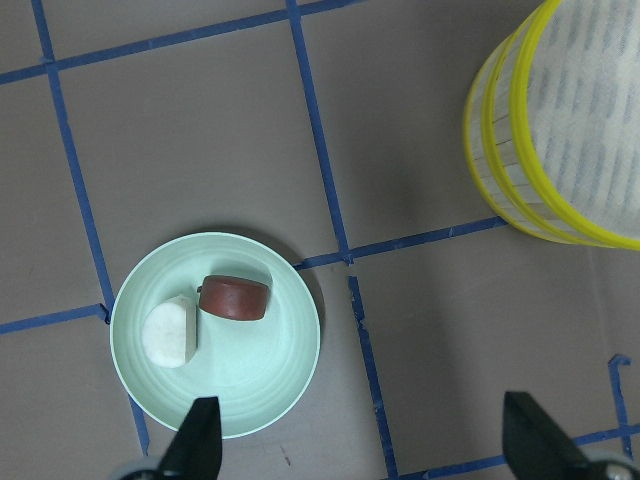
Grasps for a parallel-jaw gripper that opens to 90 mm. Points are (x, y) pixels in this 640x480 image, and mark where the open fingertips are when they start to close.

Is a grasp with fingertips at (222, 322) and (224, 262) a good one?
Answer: Yes

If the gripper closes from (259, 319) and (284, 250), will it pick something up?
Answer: No

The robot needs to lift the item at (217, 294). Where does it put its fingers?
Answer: [[230, 323], [241, 265]]

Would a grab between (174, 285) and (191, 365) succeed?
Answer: Yes

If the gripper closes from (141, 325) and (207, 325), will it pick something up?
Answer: Yes

